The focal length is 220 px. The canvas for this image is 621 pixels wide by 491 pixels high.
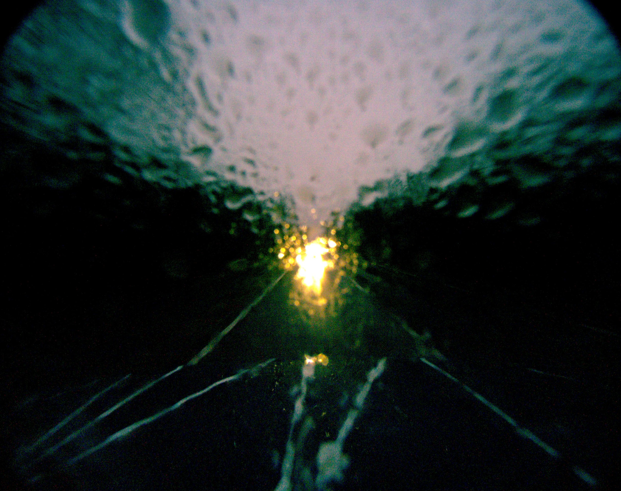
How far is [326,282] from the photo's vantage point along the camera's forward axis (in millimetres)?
9750

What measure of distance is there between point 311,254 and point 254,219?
963 cm

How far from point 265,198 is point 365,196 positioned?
28113mm

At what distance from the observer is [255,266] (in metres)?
20.7

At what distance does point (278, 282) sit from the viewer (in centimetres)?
1029

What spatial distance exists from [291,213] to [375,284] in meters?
52.8

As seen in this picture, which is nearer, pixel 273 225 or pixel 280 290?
pixel 280 290

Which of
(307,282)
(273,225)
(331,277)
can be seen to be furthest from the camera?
(273,225)

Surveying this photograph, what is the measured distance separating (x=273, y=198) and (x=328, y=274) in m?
45.0

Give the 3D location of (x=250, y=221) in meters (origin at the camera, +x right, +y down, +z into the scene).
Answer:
(-9.18, -3.90, 32.71)

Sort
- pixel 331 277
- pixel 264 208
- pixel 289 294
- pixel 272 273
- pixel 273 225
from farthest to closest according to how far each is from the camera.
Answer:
pixel 273 225
pixel 264 208
pixel 272 273
pixel 331 277
pixel 289 294

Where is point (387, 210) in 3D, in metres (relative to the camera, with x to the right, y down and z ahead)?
(13.41, -6.69, 38.61)

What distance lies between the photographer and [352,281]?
9.92m

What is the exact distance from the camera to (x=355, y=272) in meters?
12.8

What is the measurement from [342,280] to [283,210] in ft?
164

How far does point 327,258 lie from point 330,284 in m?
17.3

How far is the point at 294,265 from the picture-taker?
18022mm

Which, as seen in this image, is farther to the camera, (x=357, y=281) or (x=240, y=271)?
(x=240, y=271)

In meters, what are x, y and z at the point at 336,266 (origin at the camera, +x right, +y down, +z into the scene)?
(1.93, 1.41, 16.77)

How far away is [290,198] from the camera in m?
58.2

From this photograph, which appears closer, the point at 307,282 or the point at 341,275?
the point at 307,282

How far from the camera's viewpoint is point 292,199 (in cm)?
5858

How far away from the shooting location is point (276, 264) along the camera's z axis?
2140 cm
